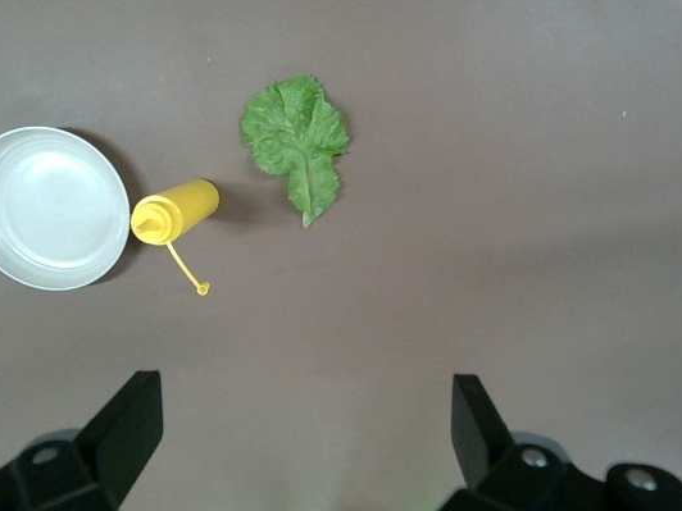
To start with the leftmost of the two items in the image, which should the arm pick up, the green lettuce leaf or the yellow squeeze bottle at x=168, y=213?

the yellow squeeze bottle

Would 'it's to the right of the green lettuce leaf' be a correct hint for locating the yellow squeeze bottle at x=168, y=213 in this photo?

no

